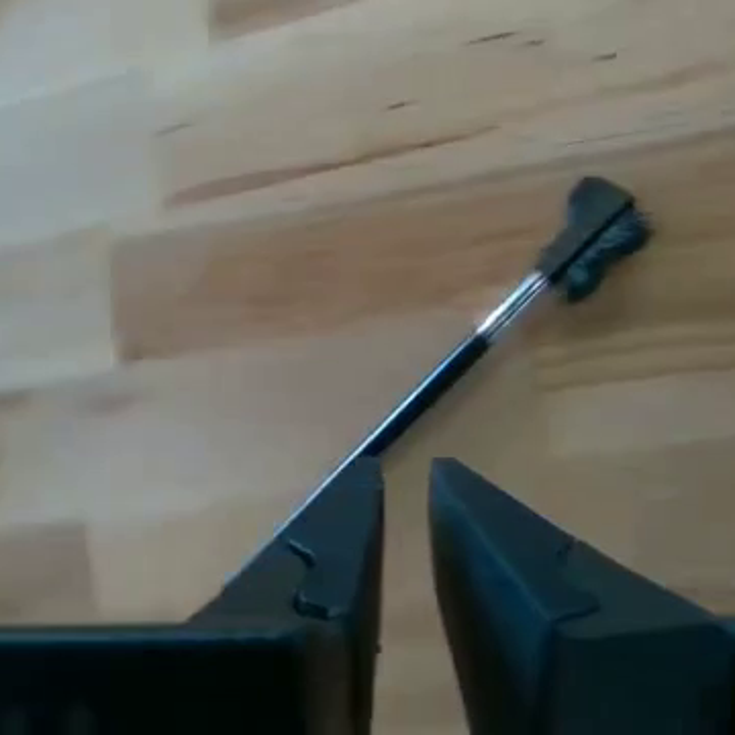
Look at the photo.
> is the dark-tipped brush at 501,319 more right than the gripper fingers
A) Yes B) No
A)
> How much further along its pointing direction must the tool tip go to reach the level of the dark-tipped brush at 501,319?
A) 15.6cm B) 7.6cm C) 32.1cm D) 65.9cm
B)
